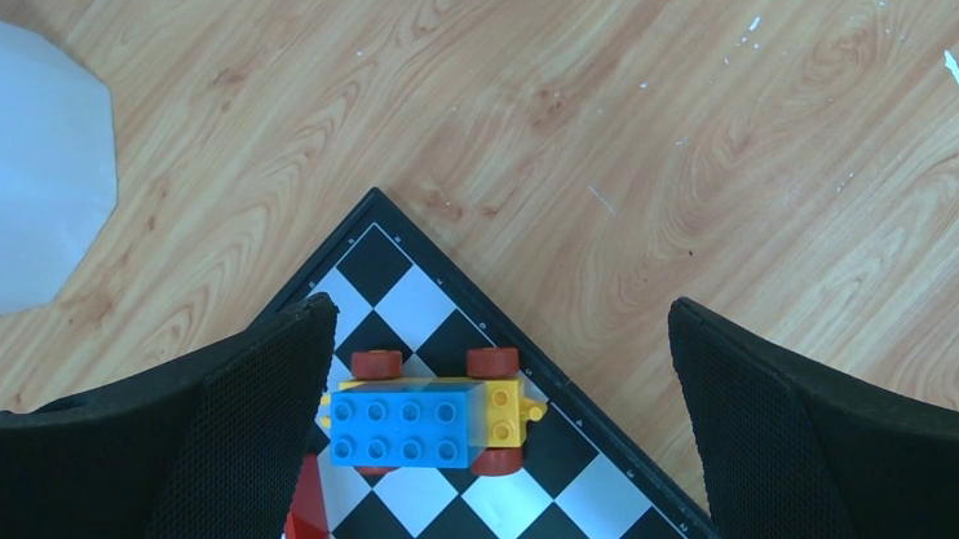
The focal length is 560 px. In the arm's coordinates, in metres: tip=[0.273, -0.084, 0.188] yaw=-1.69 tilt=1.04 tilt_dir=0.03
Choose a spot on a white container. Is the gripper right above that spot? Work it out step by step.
White container: at (30, 142)
Going straight down, the gripper lands at: (573, 314)
Offset right in the picture ≈ -0.328 m
Offset up in the picture ≈ 0.097 m
Picture right, in the arm's axes = (cos(yaw), sin(yaw)) = (cos(-1.69), sin(-1.69)) = (-0.119, -0.993)
Picture up, in the arm's axes = (-sin(yaw), cos(yaw)) = (0.993, -0.119)
Move = offset right · picture right + offset up · picture up = -0.328 · (-0.119, -0.993) + 0.097 · (0.993, -0.119) = (0.135, 0.314) m
New position = tip + move = (0.273, -0.084) + (0.135, 0.314) = (0.408, 0.230) m
Length of the move = √(0.135² + 0.314²) = 0.342 m
Lined up (within 0.02 m)? 0.342 ≥ 0.02, so no
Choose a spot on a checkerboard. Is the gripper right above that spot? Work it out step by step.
Checkerboard: at (590, 491)
Going straight down, the gripper lands at: (573, 314)
Offset right in the picture ≈ 0.011 m
Offset up in the picture ≈ -0.090 m
Picture right, in the arm's axes = (cos(yaw), sin(yaw)) = (cos(-1.69), sin(-1.69)) = (-0.119, -0.993)
Picture up, in the arm's axes = (-sin(yaw), cos(yaw)) = (0.993, -0.119)
Move = offset right · picture right + offset up · picture up = 0.011 · (-0.119, -0.993) + (-0.090) · (0.993, -0.119) = (-0.091, 0.000) m
New position = tip + move = (0.273, -0.084) + (-0.091, 0.000) = (0.182, -0.084) m
Length of the move = √((-0.091)² + 0.000²) = 0.091 m
Lined up (within 0.02 m)? 0.091 ≥ 0.02, so no
